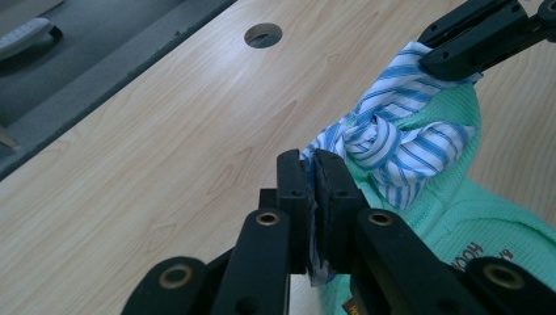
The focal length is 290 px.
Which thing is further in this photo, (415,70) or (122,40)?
(122,40)

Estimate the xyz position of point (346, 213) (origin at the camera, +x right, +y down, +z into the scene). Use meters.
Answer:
(0.018, 0.015, 0.075)

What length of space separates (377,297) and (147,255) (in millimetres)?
229

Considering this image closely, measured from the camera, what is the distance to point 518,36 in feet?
0.371

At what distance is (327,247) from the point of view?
0.079m

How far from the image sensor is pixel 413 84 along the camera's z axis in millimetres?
125

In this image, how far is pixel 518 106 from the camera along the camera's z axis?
26.8 centimetres

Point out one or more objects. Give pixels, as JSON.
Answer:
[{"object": "blue-and-white striped tie", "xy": [386, 148]}]

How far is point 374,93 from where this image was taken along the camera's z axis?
0.408 ft

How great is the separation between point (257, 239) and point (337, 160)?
42mm

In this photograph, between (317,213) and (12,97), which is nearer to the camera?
(317,213)

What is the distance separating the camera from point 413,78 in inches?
4.91

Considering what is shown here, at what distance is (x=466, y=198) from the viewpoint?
0.223m

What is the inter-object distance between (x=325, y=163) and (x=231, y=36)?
32.9 centimetres

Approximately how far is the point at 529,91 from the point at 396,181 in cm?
24.9

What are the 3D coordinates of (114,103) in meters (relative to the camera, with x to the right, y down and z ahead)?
(-0.194, -0.065, 0.335)

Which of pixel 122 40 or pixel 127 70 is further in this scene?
pixel 122 40

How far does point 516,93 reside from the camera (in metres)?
0.276
